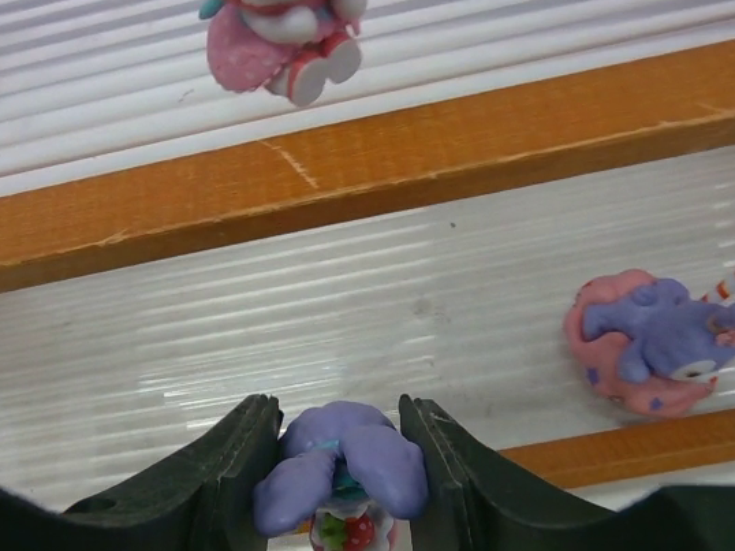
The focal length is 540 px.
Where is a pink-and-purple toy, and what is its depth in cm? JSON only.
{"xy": [652, 347], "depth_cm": 19.0}
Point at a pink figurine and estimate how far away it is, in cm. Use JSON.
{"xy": [287, 44], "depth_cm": 10.7}
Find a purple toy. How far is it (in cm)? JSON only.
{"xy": [372, 492], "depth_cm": 10.7}
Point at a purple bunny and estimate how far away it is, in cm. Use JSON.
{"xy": [685, 338], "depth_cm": 18.1}
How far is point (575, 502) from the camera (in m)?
0.075
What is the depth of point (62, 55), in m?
0.146
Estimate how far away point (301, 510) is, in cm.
10.3
